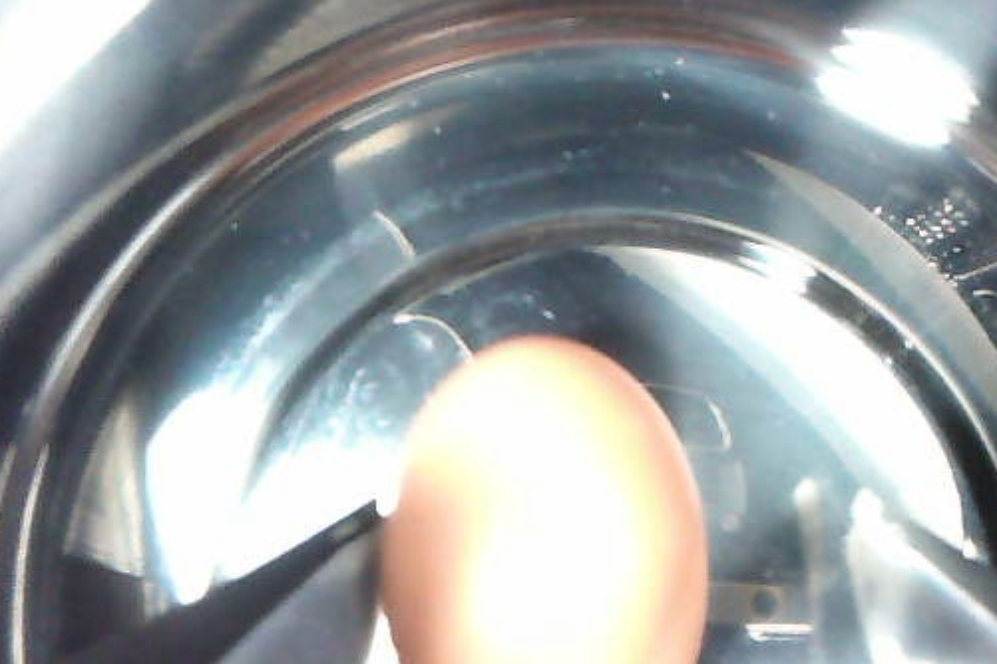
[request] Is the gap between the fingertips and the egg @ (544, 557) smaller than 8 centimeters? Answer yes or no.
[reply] yes
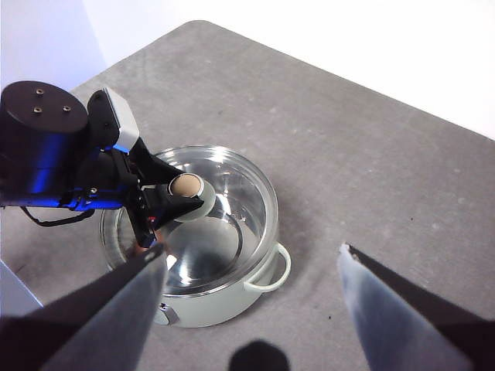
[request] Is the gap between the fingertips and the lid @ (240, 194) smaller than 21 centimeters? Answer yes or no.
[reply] no
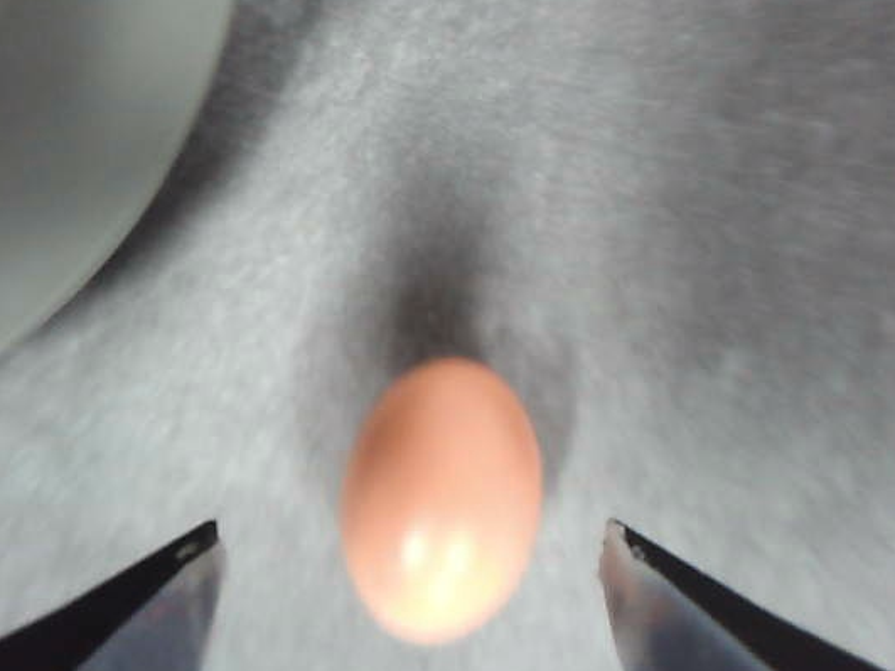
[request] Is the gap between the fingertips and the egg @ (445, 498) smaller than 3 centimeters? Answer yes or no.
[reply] yes
